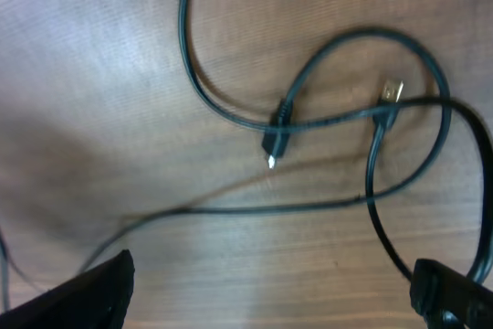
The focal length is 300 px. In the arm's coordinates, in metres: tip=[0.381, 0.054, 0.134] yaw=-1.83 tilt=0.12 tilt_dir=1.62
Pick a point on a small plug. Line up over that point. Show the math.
Small plug: at (274, 144)
Going straight down, the gripper lands at: (300, 125)
Gap right in the image ≈ -0.019 m
Gap up in the image ≈ -0.015 m
Image right, in the arm's axes = (cos(yaw), sin(yaw)) = (cos(-1.83), sin(-1.83)) = (-0.256, -0.967)
Image up, in the arm's axes = (-sin(yaw), cos(yaw)) = (0.967, -0.256)
Move = gap right · image right + gap up · image up = -0.019 · (-0.256, -0.967) + (-0.015) · (0.967, -0.256) = (-0.010, 0.022) m
Target = tip + move = (0.381, 0.054) + (-0.010, 0.022) = (0.371, 0.076) m
Length of the move = √((-0.010)² + 0.022²) = 0.024 m
Lined up to begin with (within 0.02 m)? 0.024 ≥ 0.02, so no
